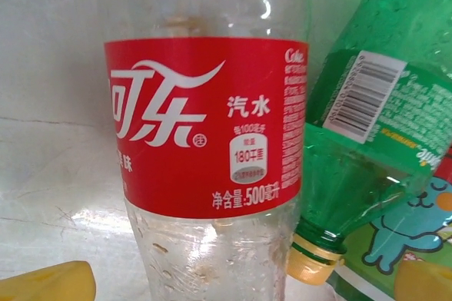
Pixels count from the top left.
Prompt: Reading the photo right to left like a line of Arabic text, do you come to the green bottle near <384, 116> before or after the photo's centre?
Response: before

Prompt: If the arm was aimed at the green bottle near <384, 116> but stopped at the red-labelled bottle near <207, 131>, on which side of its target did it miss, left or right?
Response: left

